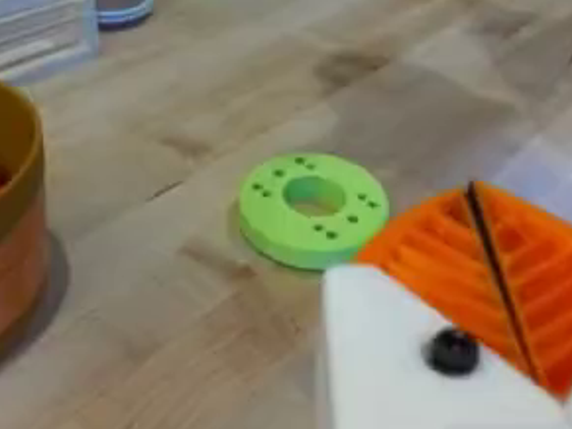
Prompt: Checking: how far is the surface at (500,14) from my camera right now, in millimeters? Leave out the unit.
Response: 679

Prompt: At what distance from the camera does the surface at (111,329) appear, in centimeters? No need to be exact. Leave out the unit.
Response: 36

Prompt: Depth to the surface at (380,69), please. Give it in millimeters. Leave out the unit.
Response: 577

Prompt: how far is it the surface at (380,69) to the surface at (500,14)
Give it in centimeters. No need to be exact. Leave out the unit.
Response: 18

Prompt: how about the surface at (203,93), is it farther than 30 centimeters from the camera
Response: Yes.

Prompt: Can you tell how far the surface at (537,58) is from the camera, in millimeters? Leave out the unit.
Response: 616

